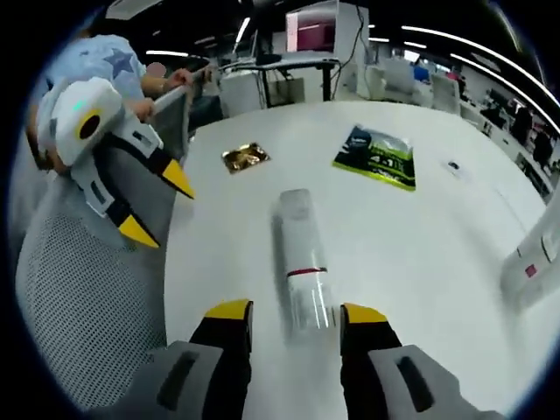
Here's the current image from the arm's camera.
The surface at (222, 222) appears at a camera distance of 0.19 m.
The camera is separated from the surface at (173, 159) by 0.15 m.
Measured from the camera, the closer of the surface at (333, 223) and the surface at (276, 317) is the surface at (276, 317).
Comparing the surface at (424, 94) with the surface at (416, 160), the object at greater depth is the surface at (424, 94).
